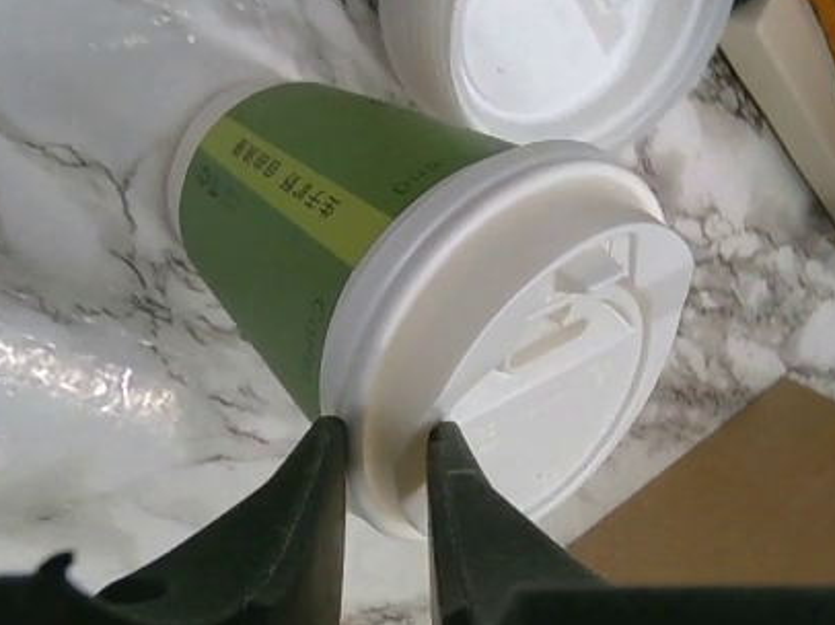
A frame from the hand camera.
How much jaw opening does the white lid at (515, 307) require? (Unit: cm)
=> About 8.2 centimeters
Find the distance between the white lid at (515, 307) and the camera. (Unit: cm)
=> About 13.6 centimeters
